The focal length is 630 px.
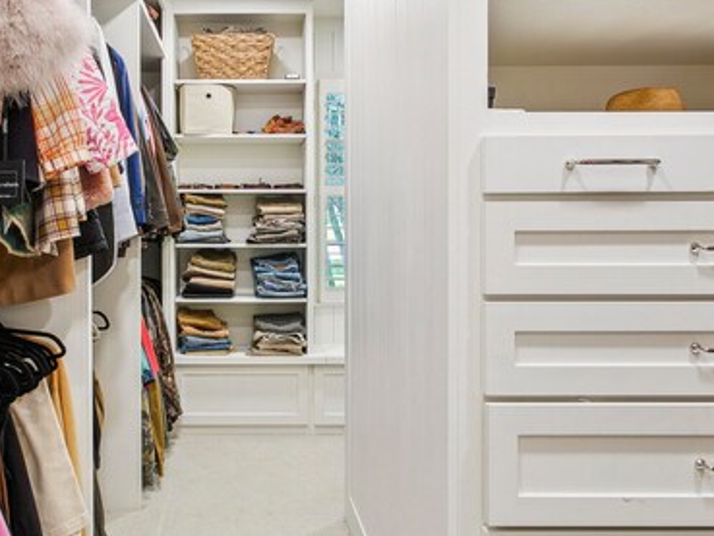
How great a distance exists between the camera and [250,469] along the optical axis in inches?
114

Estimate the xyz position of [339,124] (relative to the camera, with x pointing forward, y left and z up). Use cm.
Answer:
(361, 11, 82)

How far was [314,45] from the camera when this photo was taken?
3671 mm

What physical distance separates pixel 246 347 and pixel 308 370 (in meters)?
0.45

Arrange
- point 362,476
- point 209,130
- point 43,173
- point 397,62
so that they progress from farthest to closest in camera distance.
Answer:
point 209,130, point 362,476, point 397,62, point 43,173

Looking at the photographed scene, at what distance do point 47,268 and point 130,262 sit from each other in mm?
981

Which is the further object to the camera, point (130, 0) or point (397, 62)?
point (130, 0)

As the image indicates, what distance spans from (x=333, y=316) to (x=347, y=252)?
1.25 metres

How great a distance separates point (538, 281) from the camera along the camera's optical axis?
1.20m

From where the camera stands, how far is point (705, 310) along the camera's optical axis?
1253 mm

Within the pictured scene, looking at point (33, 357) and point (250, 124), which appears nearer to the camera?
point (33, 357)

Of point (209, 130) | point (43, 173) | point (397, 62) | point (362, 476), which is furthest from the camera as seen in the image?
point (209, 130)

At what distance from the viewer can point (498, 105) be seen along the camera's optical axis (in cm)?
169

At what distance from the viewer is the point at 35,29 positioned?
1.04m

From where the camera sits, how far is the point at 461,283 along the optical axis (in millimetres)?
1203

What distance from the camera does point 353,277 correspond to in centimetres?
234

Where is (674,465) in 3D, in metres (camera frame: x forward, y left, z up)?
(1.26, -0.55, -0.35)

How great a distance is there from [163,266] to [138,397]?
3.36 ft

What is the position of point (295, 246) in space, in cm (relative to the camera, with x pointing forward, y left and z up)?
(342, 35, 12)

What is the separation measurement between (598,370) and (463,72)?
59cm

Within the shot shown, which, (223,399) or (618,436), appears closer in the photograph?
(618,436)

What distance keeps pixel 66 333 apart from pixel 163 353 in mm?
1543

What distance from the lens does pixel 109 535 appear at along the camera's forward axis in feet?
7.26
